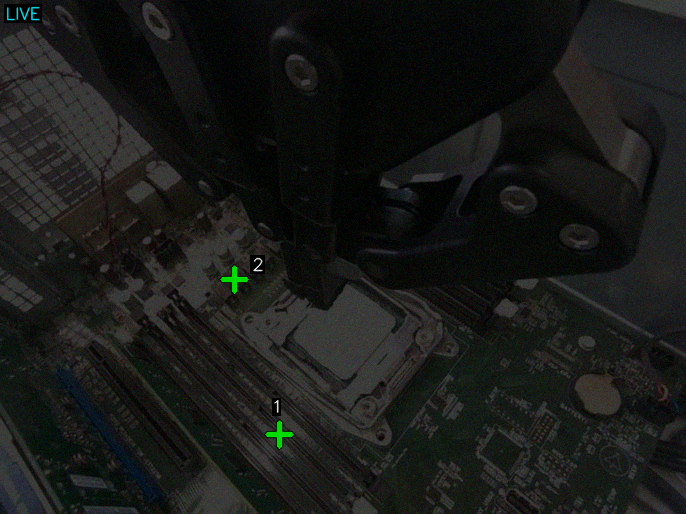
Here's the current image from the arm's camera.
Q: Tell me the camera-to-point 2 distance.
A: approx. 24.5 cm
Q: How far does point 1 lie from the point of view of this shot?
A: approx. 20.0 cm
